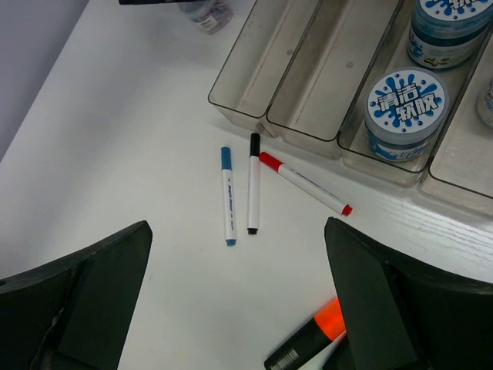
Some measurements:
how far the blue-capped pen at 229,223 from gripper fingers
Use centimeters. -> The gap is 21.5 cm.
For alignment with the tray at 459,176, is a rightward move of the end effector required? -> yes
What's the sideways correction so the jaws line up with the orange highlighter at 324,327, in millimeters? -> Maybe 79 mm to the right.
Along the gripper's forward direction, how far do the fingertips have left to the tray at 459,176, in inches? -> Approximately 4.3 in.
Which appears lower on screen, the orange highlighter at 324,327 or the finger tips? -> In the image, the orange highlighter at 324,327 appears lower than the finger tips.
